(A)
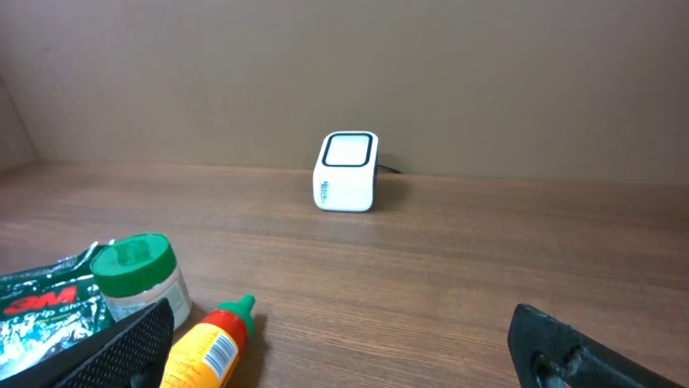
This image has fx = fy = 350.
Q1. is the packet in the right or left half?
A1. left

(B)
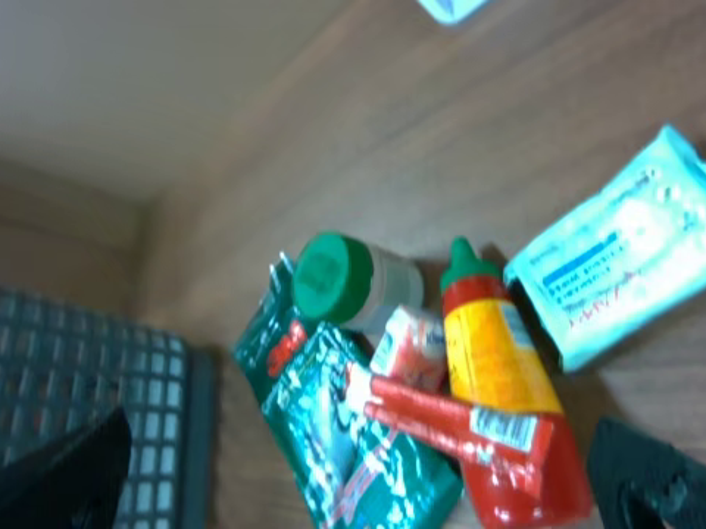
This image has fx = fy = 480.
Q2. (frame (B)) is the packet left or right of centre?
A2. right

